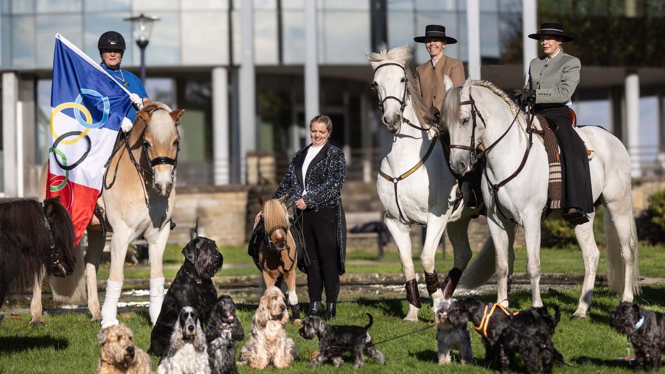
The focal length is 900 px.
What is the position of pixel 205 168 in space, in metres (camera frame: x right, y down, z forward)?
(-4.51, -0.65, 32.19)

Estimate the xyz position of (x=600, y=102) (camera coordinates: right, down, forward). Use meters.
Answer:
(12.16, -3.82, 41.03)

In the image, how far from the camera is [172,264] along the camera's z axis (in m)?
20.8

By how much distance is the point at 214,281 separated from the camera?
16.1 metres

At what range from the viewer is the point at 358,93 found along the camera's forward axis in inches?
1457

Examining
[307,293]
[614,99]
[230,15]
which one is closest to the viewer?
[307,293]

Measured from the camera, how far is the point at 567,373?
7273mm

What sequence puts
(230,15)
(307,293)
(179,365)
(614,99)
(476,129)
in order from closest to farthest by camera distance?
1. (179,365)
2. (476,129)
3. (307,293)
4. (230,15)
5. (614,99)

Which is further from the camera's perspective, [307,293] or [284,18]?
[284,18]

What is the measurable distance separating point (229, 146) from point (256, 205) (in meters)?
6.77

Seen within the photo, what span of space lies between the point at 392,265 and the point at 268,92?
56.2ft

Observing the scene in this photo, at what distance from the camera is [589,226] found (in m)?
10.8

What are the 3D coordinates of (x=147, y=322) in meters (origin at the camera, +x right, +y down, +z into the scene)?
(-2.13, 1.57, 10.44)

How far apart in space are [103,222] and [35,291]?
1.19 metres

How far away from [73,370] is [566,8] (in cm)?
2845

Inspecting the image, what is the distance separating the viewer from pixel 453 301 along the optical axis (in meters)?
7.49

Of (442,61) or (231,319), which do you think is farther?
(442,61)

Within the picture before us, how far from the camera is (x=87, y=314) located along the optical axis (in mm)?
11328

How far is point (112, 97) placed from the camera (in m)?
10.4

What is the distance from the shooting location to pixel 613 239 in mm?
11008

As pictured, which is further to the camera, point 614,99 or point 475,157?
point 614,99

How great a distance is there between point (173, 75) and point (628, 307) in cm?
2876

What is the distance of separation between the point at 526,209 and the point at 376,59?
238 cm
